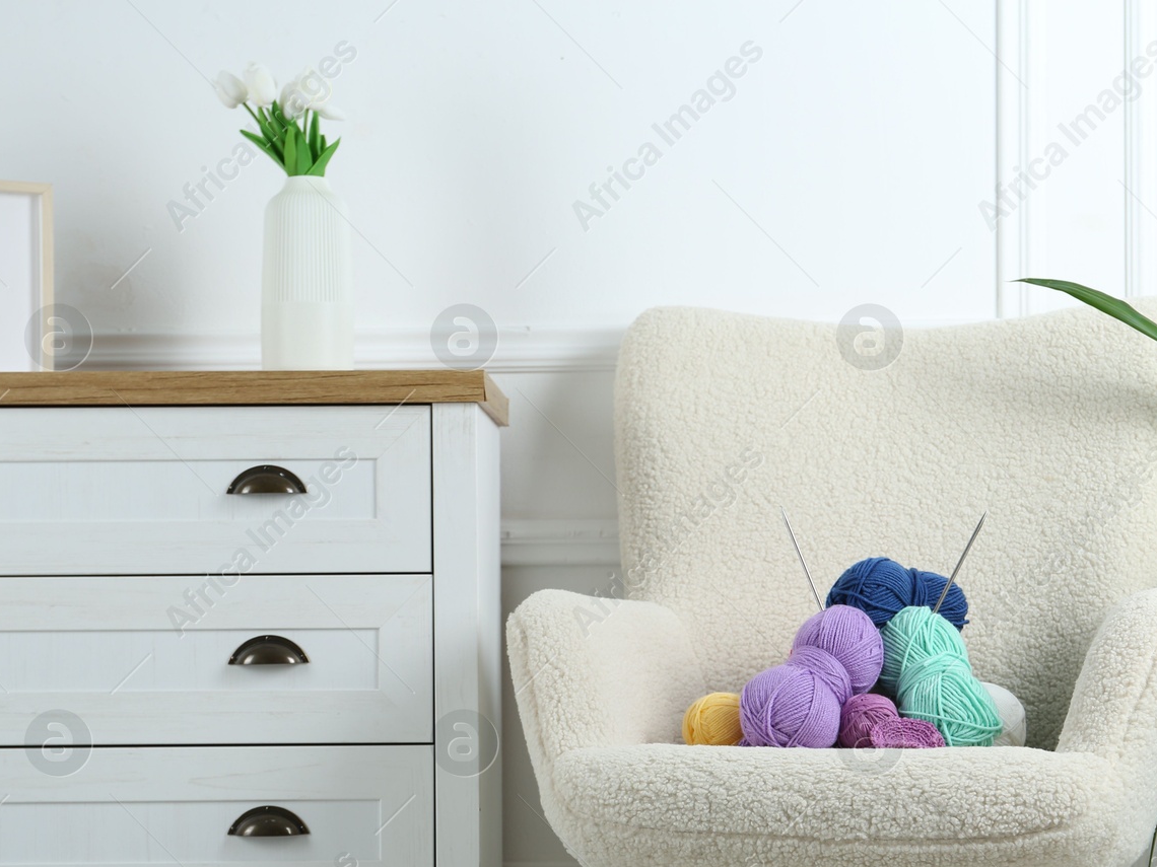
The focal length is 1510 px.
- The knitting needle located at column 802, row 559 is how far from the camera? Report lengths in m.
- 1.846 m
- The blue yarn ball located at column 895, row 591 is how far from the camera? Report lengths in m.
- 1.684 m
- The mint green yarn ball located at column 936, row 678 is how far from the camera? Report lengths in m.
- 1.582 m
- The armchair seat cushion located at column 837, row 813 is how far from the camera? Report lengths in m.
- 1.396 m
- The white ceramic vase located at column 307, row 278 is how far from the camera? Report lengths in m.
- 1.936 m
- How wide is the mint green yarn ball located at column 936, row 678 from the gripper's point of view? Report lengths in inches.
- 3.4 in
